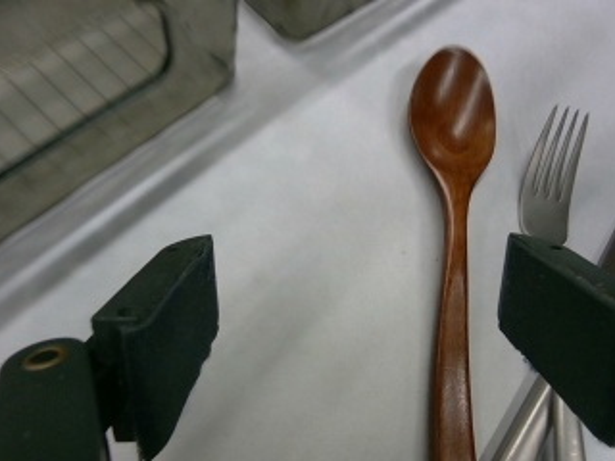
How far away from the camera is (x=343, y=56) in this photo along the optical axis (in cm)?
19.8

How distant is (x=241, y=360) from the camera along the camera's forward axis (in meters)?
0.144

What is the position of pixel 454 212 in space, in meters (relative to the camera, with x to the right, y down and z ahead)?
(0.059, -0.007, 0.165)

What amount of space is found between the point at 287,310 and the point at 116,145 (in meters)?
0.084

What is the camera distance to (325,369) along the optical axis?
14.7 cm

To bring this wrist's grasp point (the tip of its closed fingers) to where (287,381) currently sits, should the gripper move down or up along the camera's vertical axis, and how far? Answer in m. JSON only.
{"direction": "down", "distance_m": 0.044}

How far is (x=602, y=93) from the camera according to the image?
223 mm

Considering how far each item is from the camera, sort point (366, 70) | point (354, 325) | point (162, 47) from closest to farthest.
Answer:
point (162, 47) → point (354, 325) → point (366, 70)

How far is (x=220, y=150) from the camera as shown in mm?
170

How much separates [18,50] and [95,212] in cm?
6.7

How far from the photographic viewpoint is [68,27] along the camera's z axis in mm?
99

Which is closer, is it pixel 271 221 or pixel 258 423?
pixel 258 423

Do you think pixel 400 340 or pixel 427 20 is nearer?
pixel 400 340

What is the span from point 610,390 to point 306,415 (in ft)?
0.319

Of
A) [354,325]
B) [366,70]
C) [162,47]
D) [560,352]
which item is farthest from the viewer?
[366,70]

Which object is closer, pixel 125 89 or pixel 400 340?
pixel 125 89

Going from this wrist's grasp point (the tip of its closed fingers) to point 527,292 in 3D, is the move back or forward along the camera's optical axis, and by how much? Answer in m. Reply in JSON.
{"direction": "back", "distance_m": 0.028}

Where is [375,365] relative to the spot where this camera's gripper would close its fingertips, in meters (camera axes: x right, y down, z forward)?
(0.010, 0.042, 0.038)

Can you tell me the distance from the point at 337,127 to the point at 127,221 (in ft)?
0.308

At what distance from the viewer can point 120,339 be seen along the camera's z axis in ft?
0.206

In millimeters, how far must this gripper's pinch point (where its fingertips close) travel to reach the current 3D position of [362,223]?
58

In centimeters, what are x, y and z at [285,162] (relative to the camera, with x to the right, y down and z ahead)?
(-0.9, -2.8, 17.3)

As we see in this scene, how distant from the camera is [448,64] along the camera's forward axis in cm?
18.2

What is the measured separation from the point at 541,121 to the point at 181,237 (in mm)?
183

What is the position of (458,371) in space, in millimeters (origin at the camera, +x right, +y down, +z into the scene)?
(54, 51, 147)

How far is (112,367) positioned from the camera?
65 mm
